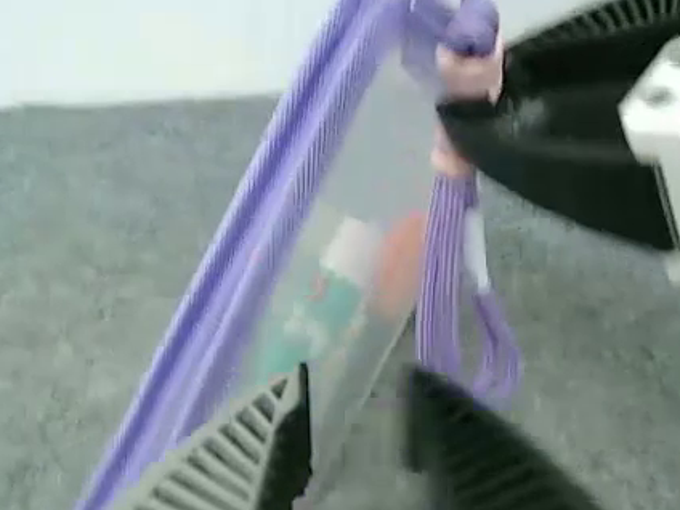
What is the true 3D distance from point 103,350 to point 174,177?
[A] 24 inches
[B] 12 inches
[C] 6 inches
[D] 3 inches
[C]
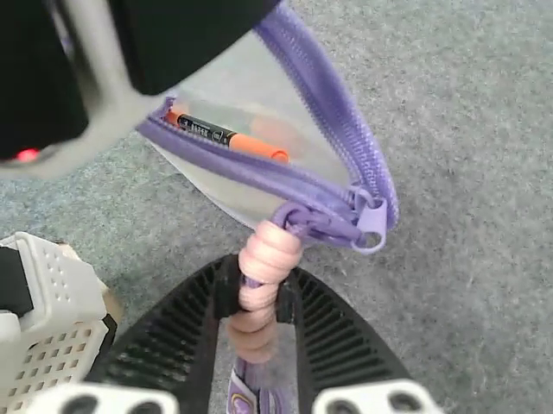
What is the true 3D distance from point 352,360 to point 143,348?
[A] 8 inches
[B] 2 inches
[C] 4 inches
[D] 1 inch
[B]
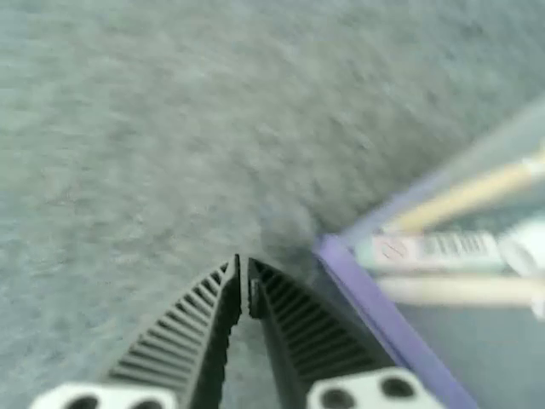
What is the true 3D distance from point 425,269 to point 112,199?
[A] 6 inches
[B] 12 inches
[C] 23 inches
[A]
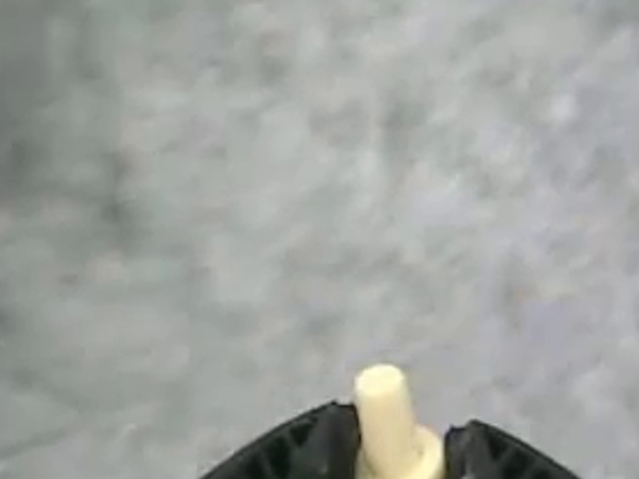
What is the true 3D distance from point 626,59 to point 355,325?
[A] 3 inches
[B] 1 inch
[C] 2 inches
[A]
